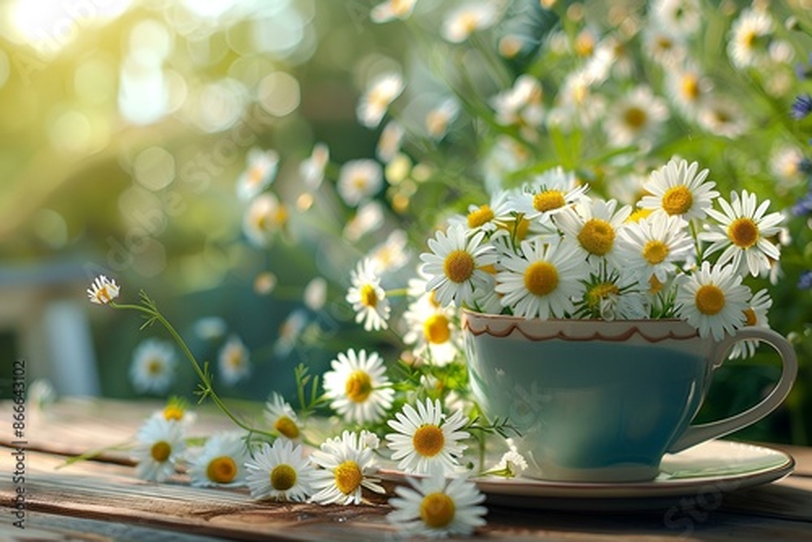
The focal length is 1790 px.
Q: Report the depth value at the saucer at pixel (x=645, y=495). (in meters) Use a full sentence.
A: From the lens, the saucer at pixel (x=645, y=495) is about 0.594 metres away.
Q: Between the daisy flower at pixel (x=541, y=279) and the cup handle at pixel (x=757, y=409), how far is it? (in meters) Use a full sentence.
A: The actual distance between the cup handle at pixel (x=757, y=409) and the daisy flower at pixel (x=541, y=279) is close to 0.097 metres.
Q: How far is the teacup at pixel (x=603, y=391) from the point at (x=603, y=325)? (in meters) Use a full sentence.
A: The distance of the teacup at pixel (x=603, y=391) from the point at (x=603, y=325) is about 0.023 metres.
